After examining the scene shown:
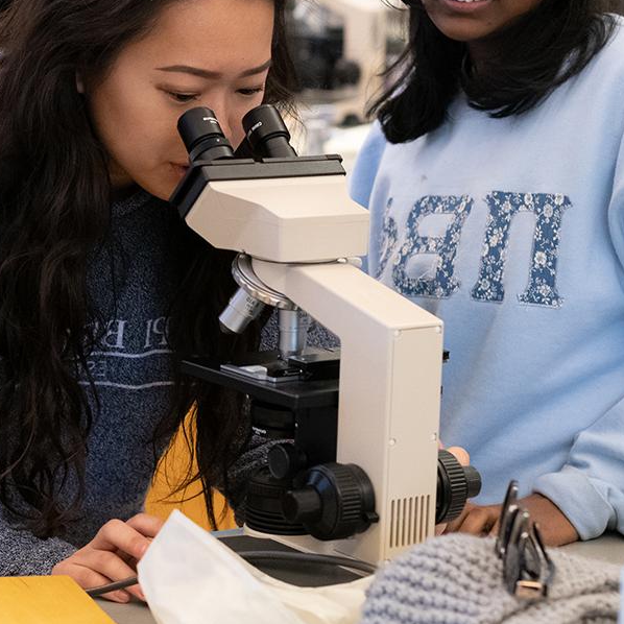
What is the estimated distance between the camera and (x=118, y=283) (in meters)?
1.42

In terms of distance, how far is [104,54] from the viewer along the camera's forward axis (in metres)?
1.28

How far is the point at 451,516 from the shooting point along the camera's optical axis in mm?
1134

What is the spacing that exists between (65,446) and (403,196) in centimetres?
47

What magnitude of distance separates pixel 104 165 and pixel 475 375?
1.39 ft

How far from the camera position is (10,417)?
133 cm

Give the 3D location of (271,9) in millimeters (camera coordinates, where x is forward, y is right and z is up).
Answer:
(1316, -36, 269)

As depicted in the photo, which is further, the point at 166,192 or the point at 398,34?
the point at 398,34

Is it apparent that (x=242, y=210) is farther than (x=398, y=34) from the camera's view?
No

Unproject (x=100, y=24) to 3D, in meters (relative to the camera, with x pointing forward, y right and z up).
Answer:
(1.26, -0.18, 0.25)

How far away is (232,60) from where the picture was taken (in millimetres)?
1251

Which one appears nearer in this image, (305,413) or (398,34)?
(305,413)

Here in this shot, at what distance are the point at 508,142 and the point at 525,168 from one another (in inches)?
1.9

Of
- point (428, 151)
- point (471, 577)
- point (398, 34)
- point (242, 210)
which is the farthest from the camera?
point (398, 34)

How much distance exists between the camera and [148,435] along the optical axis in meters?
1.46

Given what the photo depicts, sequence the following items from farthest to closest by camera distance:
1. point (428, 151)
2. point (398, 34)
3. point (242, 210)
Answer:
point (398, 34), point (428, 151), point (242, 210)

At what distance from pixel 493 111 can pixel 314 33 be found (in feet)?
7.88

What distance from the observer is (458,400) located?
150cm

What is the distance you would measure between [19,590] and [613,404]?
60cm

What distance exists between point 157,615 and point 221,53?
1.61 ft

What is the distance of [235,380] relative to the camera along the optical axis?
3.67ft

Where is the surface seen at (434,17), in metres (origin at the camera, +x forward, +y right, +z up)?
(1.54, 0.13, 0.31)

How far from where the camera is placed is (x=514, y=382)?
1457 mm
